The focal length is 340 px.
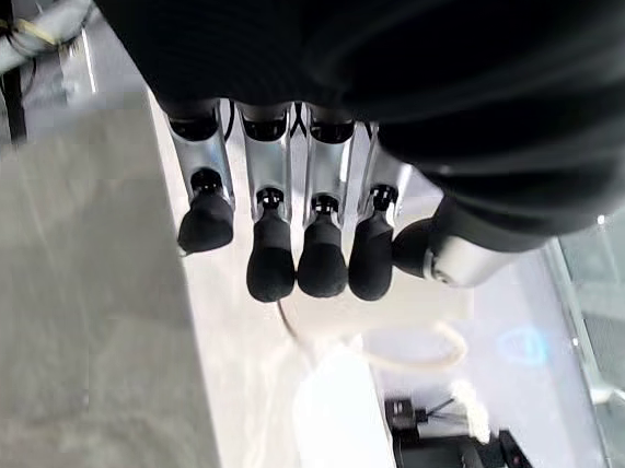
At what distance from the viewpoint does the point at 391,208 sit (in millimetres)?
127

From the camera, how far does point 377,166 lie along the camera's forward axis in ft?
0.40

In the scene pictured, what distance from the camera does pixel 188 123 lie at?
104mm

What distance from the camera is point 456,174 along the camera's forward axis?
69 mm

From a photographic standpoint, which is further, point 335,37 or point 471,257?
point 471,257

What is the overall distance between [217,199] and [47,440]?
20.7 cm

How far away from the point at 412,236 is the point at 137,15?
0.298 ft

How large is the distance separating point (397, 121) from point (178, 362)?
0.18 metres

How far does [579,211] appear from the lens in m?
0.07

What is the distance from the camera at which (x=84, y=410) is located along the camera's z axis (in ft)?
0.65

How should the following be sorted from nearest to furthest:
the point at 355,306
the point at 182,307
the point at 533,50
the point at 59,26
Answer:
1. the point at 533,50
2. the point at 182,307
3. the point at 355,306
4. the point at 59,26

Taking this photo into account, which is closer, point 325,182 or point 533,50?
point 533,50

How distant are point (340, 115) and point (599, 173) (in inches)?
2.85

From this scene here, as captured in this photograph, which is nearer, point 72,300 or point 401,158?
point 401,158

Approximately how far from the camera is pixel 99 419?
196mm

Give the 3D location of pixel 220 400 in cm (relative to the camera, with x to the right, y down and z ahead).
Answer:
(-5.0, 9.1, 18.2)

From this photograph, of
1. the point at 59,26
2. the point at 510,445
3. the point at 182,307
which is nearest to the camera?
the point at 182,307

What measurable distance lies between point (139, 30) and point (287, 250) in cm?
8.1

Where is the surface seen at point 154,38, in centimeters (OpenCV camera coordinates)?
(-3.0, -3.7, 6.6)

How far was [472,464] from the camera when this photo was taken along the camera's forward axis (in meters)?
0.47

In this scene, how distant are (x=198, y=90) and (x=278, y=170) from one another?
0.186 ft

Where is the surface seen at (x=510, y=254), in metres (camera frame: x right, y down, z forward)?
(0.051, 0.005, 0.089)

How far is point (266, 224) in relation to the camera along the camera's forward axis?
0.13 metres
